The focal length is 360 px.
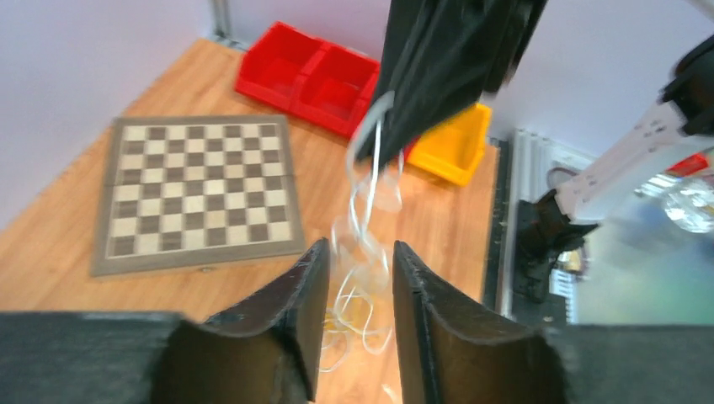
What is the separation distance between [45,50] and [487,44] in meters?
0.59

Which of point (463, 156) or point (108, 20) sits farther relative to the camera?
point (463, 156)

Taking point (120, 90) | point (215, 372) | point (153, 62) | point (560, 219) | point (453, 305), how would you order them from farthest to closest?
1. point (153, 62)
2. point (120, 90)
3. point (560, 219)
4. point (453, 305)
5. point (215, 372)

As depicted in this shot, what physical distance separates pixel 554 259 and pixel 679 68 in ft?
1.20

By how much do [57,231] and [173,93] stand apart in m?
0.32

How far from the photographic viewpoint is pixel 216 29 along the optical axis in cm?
84.1

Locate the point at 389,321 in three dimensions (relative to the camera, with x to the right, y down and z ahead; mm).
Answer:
(39, 177, 553)

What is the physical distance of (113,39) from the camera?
22.59 inches

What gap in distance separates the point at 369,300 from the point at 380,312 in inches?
0.96

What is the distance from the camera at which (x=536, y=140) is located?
841 millimetres

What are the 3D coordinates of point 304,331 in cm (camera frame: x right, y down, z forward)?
(-1.5, 3.2, 9.3)

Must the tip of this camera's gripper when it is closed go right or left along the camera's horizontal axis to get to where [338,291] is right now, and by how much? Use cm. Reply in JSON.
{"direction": "left", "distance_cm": 3.8}

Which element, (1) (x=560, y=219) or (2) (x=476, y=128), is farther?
(2) (x=476, y=128)

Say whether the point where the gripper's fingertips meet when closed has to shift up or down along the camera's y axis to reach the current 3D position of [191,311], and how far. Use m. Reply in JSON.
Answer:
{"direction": "down", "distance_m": 0.131}

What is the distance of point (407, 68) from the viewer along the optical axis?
0.16 metres

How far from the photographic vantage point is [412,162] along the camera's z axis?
692 mm

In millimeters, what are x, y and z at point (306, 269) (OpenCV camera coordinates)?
(-17, 19, 107)

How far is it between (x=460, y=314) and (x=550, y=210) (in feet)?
1.84

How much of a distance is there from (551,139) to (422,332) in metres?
0.89

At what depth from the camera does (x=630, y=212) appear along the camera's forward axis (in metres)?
0.78

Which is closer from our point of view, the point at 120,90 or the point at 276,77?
the point at 120,90

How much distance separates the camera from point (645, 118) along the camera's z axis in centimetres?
42.6

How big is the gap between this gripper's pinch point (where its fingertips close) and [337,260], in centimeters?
44.7

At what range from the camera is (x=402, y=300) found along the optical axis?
0.420ft

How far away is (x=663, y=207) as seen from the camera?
0.81 metres

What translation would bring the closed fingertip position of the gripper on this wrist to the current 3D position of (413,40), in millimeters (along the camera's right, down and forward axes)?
(23, -88, 6)

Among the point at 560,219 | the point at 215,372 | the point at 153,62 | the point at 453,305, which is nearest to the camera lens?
the point at 215,372
